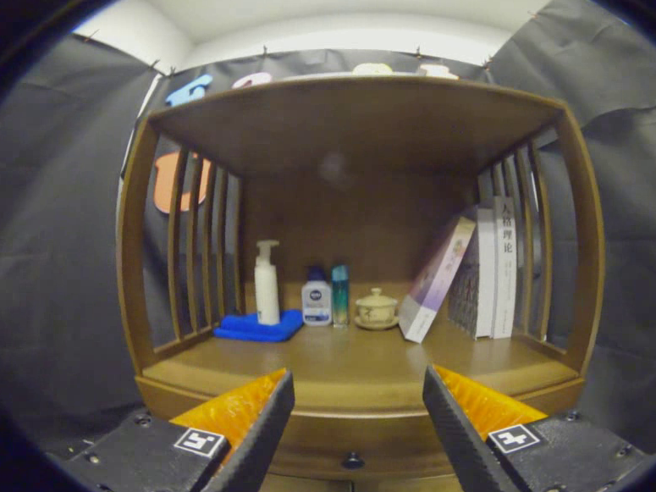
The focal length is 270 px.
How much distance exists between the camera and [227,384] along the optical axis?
0.29m

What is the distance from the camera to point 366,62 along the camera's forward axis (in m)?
0.95

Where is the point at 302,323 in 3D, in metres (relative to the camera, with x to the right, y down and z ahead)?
(-0.060, 0.199, 0.588)

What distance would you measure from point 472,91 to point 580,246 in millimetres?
249

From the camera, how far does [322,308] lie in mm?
582

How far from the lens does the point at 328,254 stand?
0.63 meters

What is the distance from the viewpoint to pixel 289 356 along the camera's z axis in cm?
40.0

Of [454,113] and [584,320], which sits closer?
[584,320]

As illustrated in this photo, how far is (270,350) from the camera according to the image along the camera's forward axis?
431 millimetres

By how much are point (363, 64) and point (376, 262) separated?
1.04 metres

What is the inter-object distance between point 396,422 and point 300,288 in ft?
1.49

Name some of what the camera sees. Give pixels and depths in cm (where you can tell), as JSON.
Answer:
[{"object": "wooden countertop", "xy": [360, 365]}, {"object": "lidded cup", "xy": [376, 308], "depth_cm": 52.7}, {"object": "small dark knob", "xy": [352, 461]}, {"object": "white pump bottle", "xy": [267, 283], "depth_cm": 56.5}, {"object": "blue cloth", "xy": [258, 327]}]

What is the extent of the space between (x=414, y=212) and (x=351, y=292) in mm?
256

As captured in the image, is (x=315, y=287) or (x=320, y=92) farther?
(x=315, y=287)

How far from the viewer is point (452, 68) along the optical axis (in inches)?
37.38

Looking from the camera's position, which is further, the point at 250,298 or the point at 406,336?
the point at 250,298

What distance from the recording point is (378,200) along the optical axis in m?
0.61

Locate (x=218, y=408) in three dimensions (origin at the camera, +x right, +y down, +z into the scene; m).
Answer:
(-0.052, 0.081, 0.093)
